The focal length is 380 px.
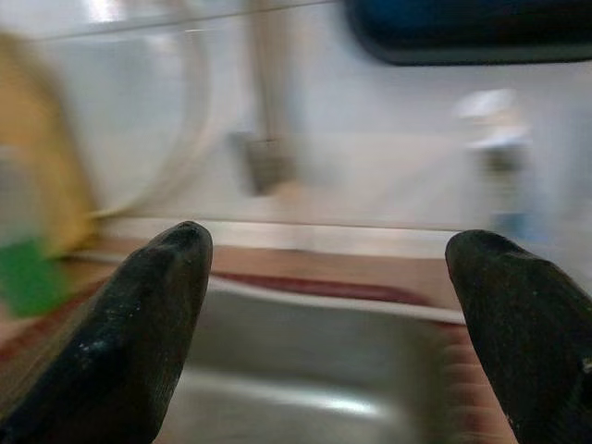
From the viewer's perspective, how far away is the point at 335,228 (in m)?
0.442

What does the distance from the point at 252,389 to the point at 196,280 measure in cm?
41.4

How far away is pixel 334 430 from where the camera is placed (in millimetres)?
405

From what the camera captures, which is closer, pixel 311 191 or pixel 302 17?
pixel 302 17

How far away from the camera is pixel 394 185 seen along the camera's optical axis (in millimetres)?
405

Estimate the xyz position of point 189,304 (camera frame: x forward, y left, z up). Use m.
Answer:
(0.082, 0.023, -0.019)

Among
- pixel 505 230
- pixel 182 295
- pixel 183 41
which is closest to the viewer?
pixel 182 295

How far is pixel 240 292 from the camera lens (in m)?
0.406

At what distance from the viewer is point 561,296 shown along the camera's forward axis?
64 millimetres

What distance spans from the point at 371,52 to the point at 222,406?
425 mm

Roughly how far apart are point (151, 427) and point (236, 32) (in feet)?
1.321

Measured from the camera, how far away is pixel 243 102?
415 millimetres

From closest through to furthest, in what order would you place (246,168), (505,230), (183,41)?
1. (505,230)
2. (246,168)
3. (183,41)

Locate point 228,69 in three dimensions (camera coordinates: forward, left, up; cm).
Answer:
(40.8, 7.4, 16.1)

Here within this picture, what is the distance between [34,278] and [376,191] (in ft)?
1.193

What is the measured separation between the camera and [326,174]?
0.421 m

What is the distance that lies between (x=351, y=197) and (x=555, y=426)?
14.43 inches

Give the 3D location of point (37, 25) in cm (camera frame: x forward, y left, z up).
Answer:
(45.9, 31.8, 23.5)

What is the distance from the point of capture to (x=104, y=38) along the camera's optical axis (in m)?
0.441

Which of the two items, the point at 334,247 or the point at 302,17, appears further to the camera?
the point at 334,247

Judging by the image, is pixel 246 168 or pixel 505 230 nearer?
pixel 505 230

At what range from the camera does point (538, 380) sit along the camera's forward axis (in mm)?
65

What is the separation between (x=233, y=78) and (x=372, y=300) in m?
0.278
